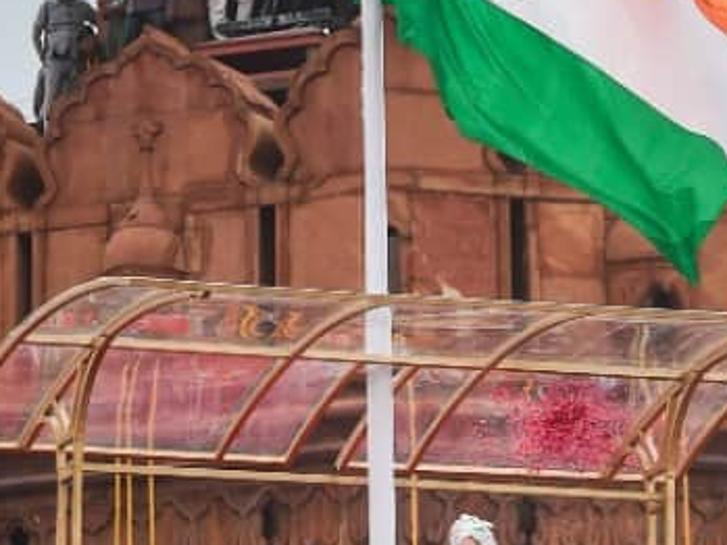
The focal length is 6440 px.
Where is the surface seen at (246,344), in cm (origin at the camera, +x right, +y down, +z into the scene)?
(-51, 32, 2839)

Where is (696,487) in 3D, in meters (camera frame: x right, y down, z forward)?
(1.80, 1.16, 34.80)

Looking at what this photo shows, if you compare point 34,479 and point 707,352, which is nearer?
point 707,352

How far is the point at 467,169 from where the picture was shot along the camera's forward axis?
35.1m

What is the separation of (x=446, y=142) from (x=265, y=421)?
5.50m

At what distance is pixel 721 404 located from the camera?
2957cm

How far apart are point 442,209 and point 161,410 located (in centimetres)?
592

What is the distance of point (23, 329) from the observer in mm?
27681

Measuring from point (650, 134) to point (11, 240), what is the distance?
679 centimetres

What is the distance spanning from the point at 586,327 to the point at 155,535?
6887 mm

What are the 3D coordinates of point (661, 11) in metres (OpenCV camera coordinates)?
(1.40, -1.23, 30.25)

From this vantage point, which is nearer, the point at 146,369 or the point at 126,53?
the point at 146,369

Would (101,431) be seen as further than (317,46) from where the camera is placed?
No

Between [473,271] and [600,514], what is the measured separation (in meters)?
1.51

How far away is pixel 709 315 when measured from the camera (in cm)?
2815

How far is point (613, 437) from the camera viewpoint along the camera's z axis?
2977cm

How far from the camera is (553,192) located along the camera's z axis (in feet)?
116

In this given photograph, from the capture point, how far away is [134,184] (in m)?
35.6

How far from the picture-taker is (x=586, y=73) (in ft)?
98.1

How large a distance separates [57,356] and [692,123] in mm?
3605

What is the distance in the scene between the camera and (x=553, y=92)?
29811mm
